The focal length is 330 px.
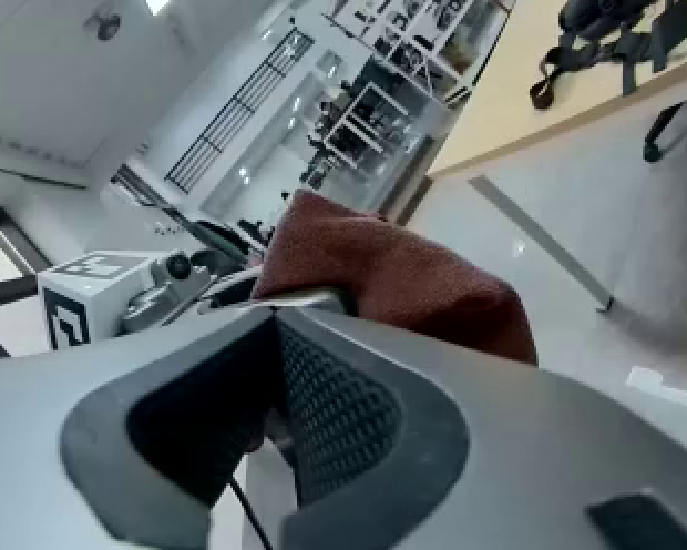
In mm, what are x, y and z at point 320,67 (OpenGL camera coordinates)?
(-208, 2364, -3363)

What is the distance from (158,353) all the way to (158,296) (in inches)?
4.67

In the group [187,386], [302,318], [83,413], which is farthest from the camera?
[302,318]

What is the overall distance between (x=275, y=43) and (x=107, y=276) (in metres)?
4.109

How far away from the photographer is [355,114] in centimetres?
354.5

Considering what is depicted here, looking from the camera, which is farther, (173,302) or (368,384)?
(173,302)

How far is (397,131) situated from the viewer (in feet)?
11.947

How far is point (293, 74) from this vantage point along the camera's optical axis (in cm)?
333.6

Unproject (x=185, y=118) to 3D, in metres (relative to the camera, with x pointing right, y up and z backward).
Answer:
(-1.877, 1.769, -3.357)

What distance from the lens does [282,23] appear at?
123.92 inches

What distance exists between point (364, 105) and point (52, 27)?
319.9 centimetres

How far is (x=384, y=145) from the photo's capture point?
368.0 centimetres

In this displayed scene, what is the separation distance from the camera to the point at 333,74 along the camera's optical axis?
341.3 centimetres

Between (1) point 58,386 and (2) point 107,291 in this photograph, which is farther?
(2) point 107,291

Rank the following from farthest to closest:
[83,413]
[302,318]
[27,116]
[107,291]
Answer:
1. [27,116]
2. [107,291]
3. [302,318]
4. [83,413]

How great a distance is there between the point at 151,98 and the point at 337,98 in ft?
6.931

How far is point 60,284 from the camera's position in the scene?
6.26 inches

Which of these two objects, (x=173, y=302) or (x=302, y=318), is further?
(x=173, y=302)

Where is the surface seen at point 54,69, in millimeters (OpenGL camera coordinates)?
(-2020, 1276, -1481)

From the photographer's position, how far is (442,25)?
3085mm

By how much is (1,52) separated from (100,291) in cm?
238.2

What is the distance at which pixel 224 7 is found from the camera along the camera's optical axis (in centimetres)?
258.3

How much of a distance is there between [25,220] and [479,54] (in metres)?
4.767
